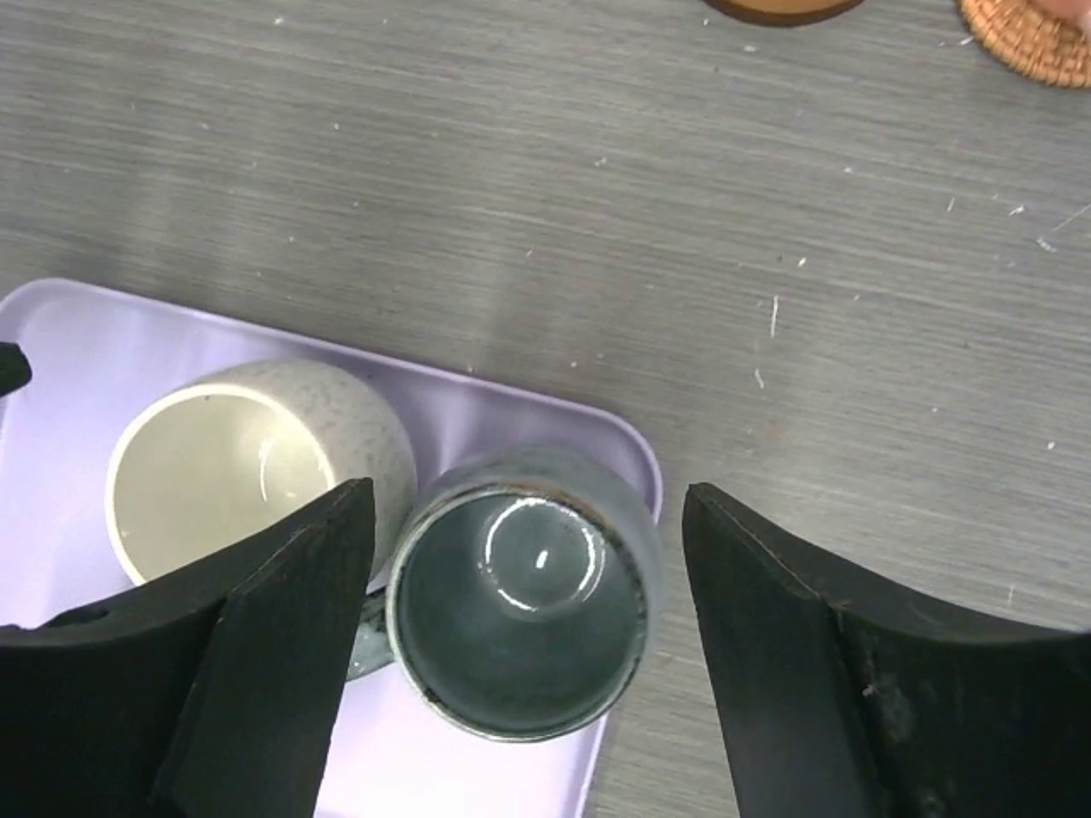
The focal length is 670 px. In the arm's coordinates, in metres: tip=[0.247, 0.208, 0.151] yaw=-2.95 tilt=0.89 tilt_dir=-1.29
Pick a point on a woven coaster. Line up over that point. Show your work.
Woven coaster: pixel (1035, 43)
Spot straight below the gripper: (549, 477)
Gap right in the image ≈ 0.184 m
Gap up in the image ≈ 0.166 m
Image right, in the arm's axes = (cos(yaw), sin(yaw)) = (cos(-2.95), sin(-2.95)) = (-0.982, -0.190)
Image up, in the arm's axes = (-sin(yaw), cos(yaw)) = (0.190, -0.982)
Move = gap right · image right + gap up · image up = 0.184 · (-0.982, -0.190) + 0.166 · (0.190, -0.982) = (-0.149, -0.198) m
Goal = tip + move = (0.247, 0.208) + (-0.149, -0.198) = (0.098, 0.010) m
Length of the move = √((-0.149)² + (-0.198)²) = 0.248 m
Lined up before the move (within 0.02 m)? 0.248 ≥ 0.02, so no
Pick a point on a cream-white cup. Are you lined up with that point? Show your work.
Cream-white cup: pixel (251, 442)
Spot straight below the gripper: (549, 477)
Gap right in the image ≈ -0.138 m
Gap up in the image ≈ 0.009 m
Image right, in the arm's axes = (cos(yaw), sin(yaw)) = (cos(-2.95), sin(-2.95)) = (-0.982, -0.190)
Image up, in the arm's axes = (-sin(yaw), cos(yaw)) = (0.190, -0.982)
Move = gap right · image right + gap up · image up = -0.138 · (-0.982, -0.190) + 0.009 · (0.190, -0.982) = (0.137, 0.017) m
Goal = tip + move = (0.247, 0.208) + (0.137, 0.017) = (0.384, 0.225) m
Length of the move = √(0.137² + 0.017²) = 0.138 m
Lined up (within 0.02 m)? 0.138 ≥ 0.02, so no
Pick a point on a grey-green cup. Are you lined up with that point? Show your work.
Grey-green cup: pixel (517, 612)
Spot straight below the gripper: (549, 477)
Gap right in the image ≈ -0.020 m
Gap up in the image ≈ -0.062 m
Image right, in the arm's axes = (cos(yaw), sin(yaw)) = (cos(-2.95), sin(-2.95)) = (-0.982, -0.190)
Image up, in the arm's axes = (-sin(yaw), cos(yaw)) = (0.190, -0.982)
Move = gap right · image right + gap up · image up = -0.020 · (-0.982, -0.190) + (-0.062) · (0.190, -0.982) = (0.008, 0.065) m
Goal = tip + move = (0.247, 0.208) + (0.008, 0.065) = (0.255, 0.273) m
Length of the move = √(0.008² + 0.065²) = 0.065 m
Lined up (within 0.02 m)? 0.065 ≥ 0.02, so no
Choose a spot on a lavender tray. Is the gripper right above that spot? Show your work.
Lavender tray: pixel (108, 350)
Spot straight below the gripper: (549, 477)
Gap right in the image ≈ -0.208 m
Gap up in the image ≈ 0.051 m
Image right, in the arm's axes = (cos(yaw), sin(yaw)) = (cos(-2.95), sin(-2.95)) = (-0.982, -0.190)
Image up, in the arm's axes = (-sin(yaw), cos(yaw)) = (0.190, -0.982)
Move = gap right · image right + gap up · image up = -0.208 · (-0.982, -0.190) + 0.051 · (0.190, -0.982) = (0.214, -0.011) m
Goal = tip + move = (0.247, 0.208) + (0.214, -0.011) = (0.461, 0.197) m
Length of the move = √(0.214² + (-0.011)²) = 0.214 m
Lined up (within 0.02 m)? 0.214 ≥ 0.02, so no
